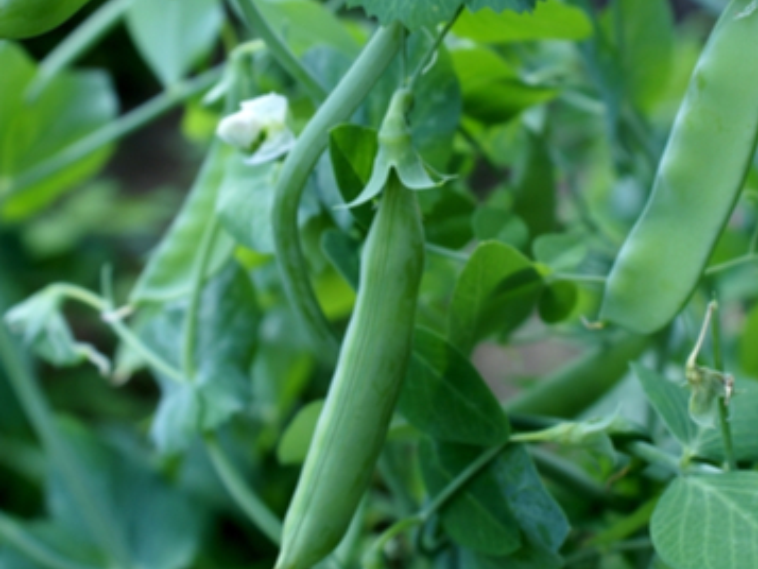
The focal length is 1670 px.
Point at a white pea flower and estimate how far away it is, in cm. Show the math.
Location: (260, 128)
Opposite edges: (219, 136), (287, 119)
Size in pixels = √((287 − 219)² + (136 − 119)²) = 70 px
Real size ≈ 1.5 cm
Depth = focal length × real size / size in pixels = 1670 × 1.5 / 70 = 35.8 cm
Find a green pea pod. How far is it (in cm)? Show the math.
Location: (357, 385)
Opposite edges: (306, 567), (412, 194)
Size in pixels = √((412 − 306)² + (567 − 194)²) = 388 px
Real size ≈ 7.3 cm
Depth = focal length × real size / size in pixels = 1670 × 7.3 / 388 = 31.4 cm
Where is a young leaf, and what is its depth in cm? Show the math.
Location: (451, 395)
Opposite edges: (412, 349), (491, 444)
Size in pixels = √((491 − 412)² + (444 − 349)²) = 124 px
Real size ≈ 2.6 cm
Depth = focal length × real size / size in pixels = 1670 × 2.6 / 124 = 35.0 cm
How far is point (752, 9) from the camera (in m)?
0.322
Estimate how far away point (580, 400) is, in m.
0.441
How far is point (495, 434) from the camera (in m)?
0.351
